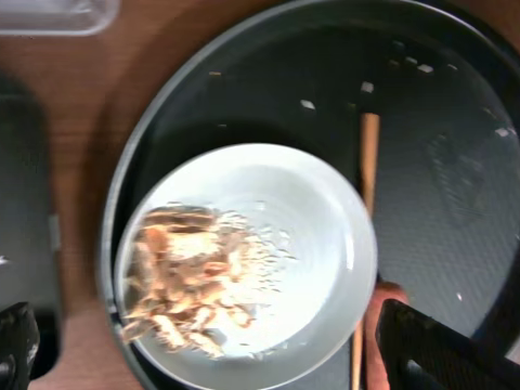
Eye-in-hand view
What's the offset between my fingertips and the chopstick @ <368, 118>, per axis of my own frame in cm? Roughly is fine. Looks like 12 centimeters right, 1 centimeter up and 19 centimeters forward.
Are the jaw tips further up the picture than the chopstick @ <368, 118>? No.
